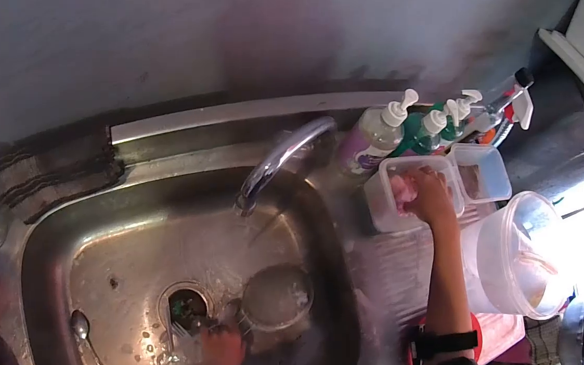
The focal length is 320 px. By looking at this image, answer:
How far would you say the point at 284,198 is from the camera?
2.182 ft

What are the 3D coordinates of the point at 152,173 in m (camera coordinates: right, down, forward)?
(-0.228, -0.019, 0.490)

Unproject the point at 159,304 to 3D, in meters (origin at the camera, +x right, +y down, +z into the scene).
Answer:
(-0.257, 0.229, 0.547)

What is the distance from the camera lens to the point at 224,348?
0.448m

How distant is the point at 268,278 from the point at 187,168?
0.255 meters

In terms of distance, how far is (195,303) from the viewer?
0.575m

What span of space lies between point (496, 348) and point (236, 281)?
570mm

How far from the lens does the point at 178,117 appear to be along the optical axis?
0.432m

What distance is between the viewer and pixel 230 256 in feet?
2.007

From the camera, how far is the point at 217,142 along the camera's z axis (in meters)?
0.530

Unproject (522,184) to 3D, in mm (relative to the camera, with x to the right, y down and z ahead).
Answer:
(654, -20, 738)

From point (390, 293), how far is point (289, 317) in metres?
0.180

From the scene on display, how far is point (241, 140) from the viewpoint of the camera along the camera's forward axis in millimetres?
553

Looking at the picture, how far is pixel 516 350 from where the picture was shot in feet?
2.825

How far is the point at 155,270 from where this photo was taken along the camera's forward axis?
0.574 metres
